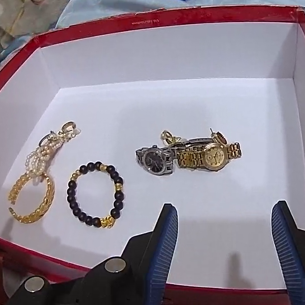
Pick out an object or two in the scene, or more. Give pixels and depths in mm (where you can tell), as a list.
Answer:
- gold watch [208, 156]: 229 mm
- gold bangle [33, 196]
- silver watch [154, 160]: 244 mm
- black bead bracelet [96, 196]

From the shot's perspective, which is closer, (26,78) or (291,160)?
(291,160)

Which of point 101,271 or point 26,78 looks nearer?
point 101,271

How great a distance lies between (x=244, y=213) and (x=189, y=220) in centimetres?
4.2

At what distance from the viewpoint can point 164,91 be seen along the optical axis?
310 mm

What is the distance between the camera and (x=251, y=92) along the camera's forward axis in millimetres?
274

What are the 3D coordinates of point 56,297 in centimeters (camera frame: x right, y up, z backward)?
(-3.3, -4.5, -7.7)

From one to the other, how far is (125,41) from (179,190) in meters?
0.18

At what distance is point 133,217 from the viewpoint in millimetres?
228

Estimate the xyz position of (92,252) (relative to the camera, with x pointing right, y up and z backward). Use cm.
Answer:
(-5.2, -8.1, -21.6)

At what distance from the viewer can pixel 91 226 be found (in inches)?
9.15

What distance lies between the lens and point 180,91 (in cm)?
30.3

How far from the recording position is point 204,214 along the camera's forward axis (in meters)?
0.21

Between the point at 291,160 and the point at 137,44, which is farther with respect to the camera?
the point at 137,44

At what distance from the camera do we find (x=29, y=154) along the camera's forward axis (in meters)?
0.31

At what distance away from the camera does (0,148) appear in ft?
0.96

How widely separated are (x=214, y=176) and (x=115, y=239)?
97 millimetres

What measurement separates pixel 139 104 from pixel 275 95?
14.6 cm
